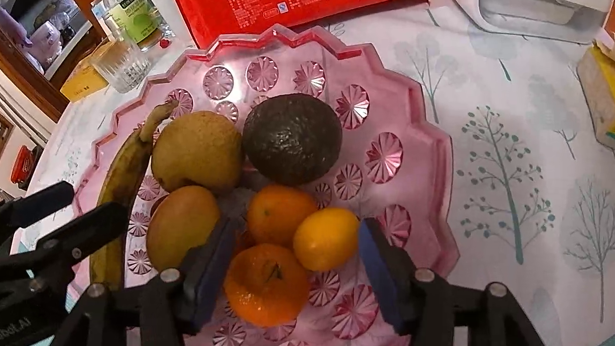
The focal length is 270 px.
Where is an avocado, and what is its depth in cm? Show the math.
Position in the image: (291, 137)
Endpoints: (288, 94), (296, 184)
Size in pixels = sqrt((296 - 288)**2 + (184 - 94)**2) = 90 px
Physical size ~ 5.3 cm
Depth = focal length * physical size / size in pixels = 270 * 5.3 / 90 = 15.9 cm
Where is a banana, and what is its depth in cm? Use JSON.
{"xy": [128, 166], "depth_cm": 16.3}
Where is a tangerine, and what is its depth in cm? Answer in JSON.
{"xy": [267, 285], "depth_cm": 11.4}
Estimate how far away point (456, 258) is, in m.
0.083
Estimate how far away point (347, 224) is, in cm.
12.7
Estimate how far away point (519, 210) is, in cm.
13.7
